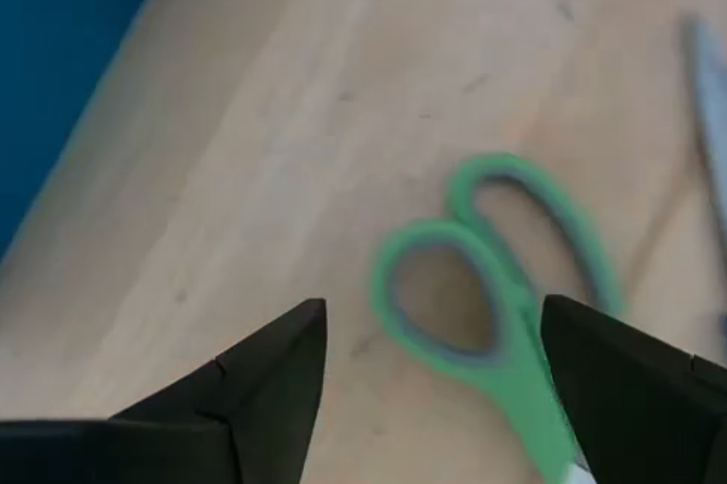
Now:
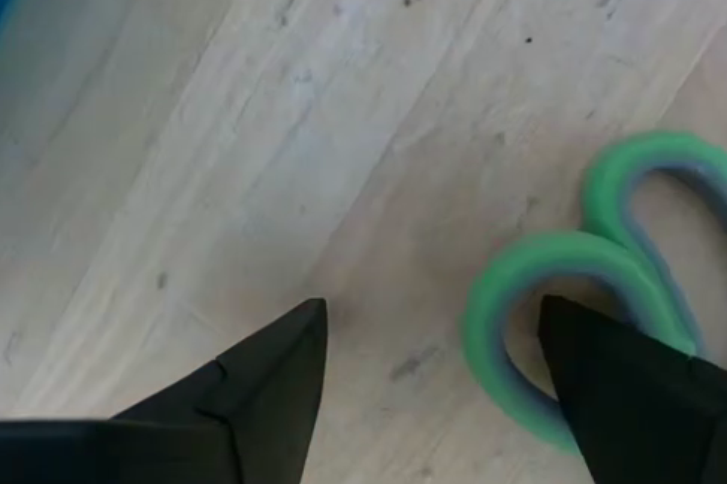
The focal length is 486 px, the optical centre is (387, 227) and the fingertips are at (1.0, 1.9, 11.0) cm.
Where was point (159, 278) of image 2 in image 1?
[179, 295]
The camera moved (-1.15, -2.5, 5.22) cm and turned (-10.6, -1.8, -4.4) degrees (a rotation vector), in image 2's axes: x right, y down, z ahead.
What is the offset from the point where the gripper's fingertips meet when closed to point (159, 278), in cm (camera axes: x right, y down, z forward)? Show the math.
Same point in image 1: (179, 295)
Lens distortion: small
Corrected for the turn = (179, 295) rotated by (10.6, 1.8, 4.4) degrees = (197, 189)
Parallax in y = 189 − 278 = -89 px
Pixels from centre = 189 − 227 = -38 px
Depth = (focal length × move down − pixels from centre × move ahead) ÷ parallax = (486 × (-2.5) − (-38) × 5.22) ÷ (-89) = (-1215 − (-198.36)) ÷ (-89) = -1016.64 ÷ (-89) = 11.4 cm
Right of the camera = (x − centre x) × depth ÷ focal length = (159 − 387) × 11.4 ÷ 486 = -5.3 cm
Down from the camera = (y − centre y) × depth ÷ focal length = (278 − 227) × 11.4 ÷ 486 = 1.2 cm
From the fingertips = (right, down, depth) − fingertips = (-5.3, 1.2, 11.4) − (1.0, 1.9, 11.0) = (-6.3, -0.7, 0.4) cm
Would the fingertips close on that exact spot? no
